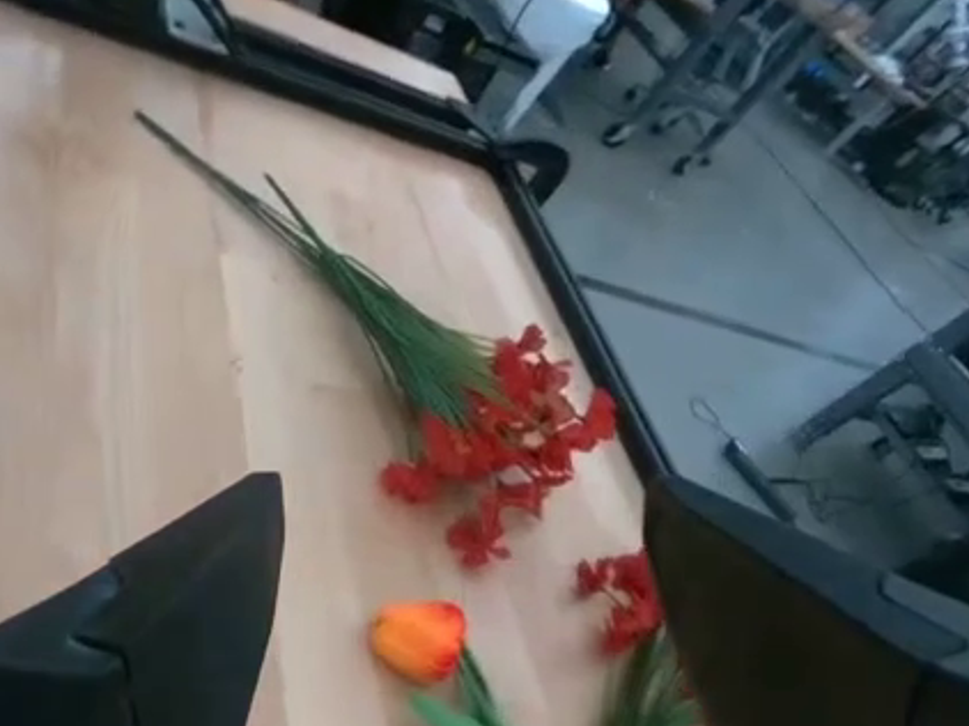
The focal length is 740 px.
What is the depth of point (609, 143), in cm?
362.9
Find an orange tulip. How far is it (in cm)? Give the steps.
Location: (419, 630)
Opposite edges: (370, 643), (462, 643)
Apparent span = 462 - 370 = 92 px
Actual span ≈ 4.2 cm
Distance = focal length · actual span / apparent span = 740 · 4.2 / 92 = 33.8 cm
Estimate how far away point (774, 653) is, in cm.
7.4
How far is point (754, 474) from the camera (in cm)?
229.7
